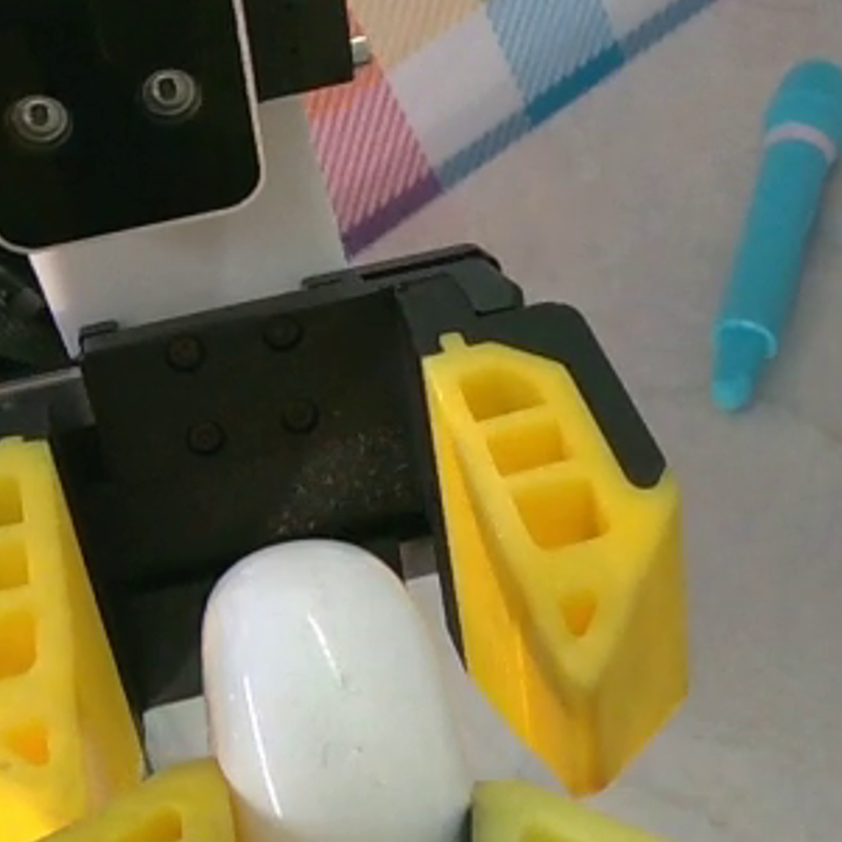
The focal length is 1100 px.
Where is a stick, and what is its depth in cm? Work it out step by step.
Location: (767, 230)
Edges: (743, 227), (809, 243)
Span in pixels = sqrt((809 - 743)^2 + (243 - 227)^2) = 68 px
Physical span: about 3.3 cm
Distance = focal length * physical span / span in pixels = 1100 * 3.3 / 68 = 53.4 cm
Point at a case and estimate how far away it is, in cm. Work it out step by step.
Location: (339, 787)
Edges: (239, 835), (468, 800)
Span in pixels = sqrt((468 - 239)^2 + (835 - 800)^2) = 232 px
Physical span: about 1.7 cm
Distance = focal length * physical span / span in pixels = 1100 * 1.7 / 232 = 8.1 cm
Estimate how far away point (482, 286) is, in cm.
17.8
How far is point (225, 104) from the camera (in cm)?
15.3
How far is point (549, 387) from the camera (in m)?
0.152
